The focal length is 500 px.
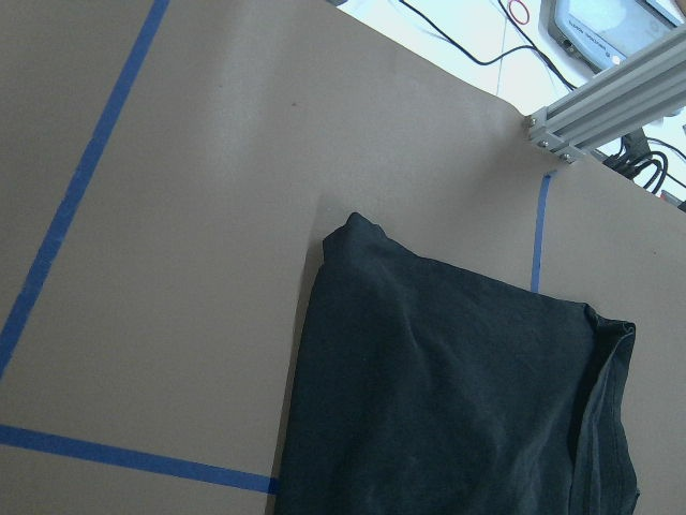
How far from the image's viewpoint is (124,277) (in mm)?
325

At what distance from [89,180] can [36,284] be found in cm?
7.5

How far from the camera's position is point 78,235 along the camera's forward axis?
1.044ft

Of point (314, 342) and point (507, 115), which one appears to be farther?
point (507, 115)

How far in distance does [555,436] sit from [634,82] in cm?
32.0

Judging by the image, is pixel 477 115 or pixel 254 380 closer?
pixel 254 380

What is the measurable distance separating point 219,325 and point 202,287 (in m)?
0.029

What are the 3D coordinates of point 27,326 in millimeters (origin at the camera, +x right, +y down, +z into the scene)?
(-187, 39, 294)

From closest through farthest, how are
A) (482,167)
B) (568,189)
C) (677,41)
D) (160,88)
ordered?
(160,88) < (677,41) < (482,167) < (568,189)

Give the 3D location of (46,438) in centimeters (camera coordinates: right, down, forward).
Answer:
(-17.1, 10.2, 28.6)

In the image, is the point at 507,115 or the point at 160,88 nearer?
the point at 160,88

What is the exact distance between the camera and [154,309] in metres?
0.328

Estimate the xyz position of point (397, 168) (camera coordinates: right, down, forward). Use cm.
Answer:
(4.8, -8.2, 44.6)

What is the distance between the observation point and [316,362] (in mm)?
363

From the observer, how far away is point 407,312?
41.0cm

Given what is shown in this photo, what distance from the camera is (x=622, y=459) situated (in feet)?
1.571

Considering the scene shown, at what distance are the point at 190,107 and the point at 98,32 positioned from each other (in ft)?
0.260

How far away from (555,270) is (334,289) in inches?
9.97

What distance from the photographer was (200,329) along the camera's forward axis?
1.111 feet

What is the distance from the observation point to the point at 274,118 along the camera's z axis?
40.2cm

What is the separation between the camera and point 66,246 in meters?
0.313

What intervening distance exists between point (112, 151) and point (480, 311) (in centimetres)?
32.3

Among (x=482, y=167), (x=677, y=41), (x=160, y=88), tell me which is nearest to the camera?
(x=160, y=88)
